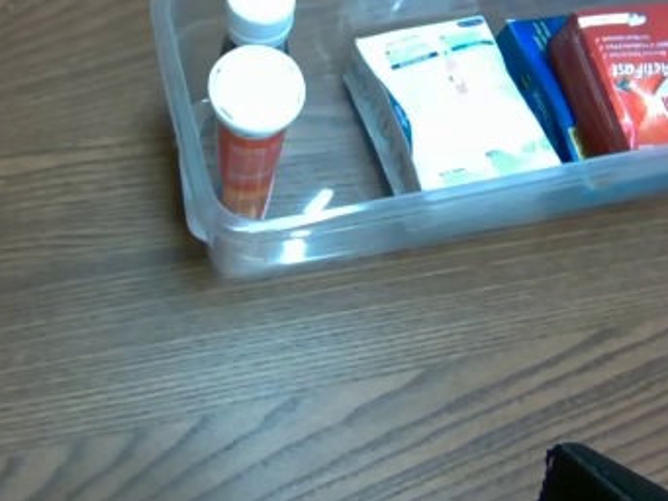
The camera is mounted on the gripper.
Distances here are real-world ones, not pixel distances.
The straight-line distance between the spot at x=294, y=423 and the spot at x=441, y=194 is 5.4in.
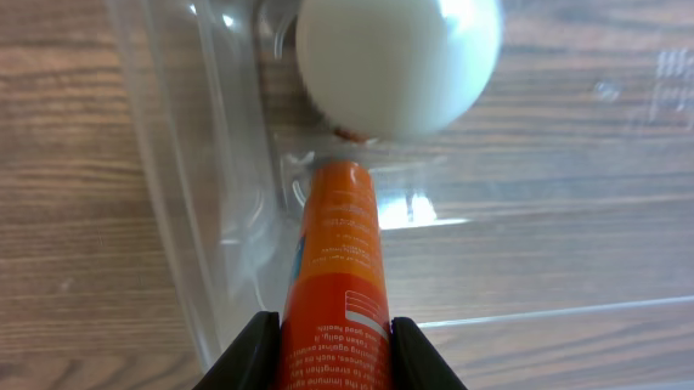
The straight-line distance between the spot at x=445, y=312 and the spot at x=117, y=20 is 8.1in.
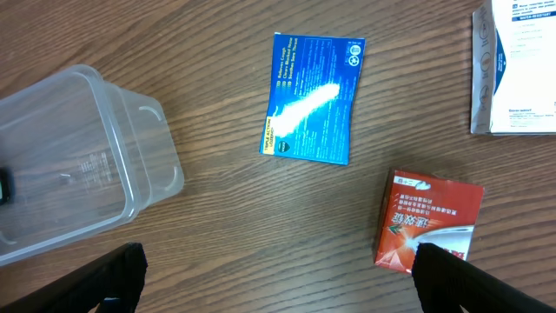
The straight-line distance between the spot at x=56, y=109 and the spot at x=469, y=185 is 16.3in.
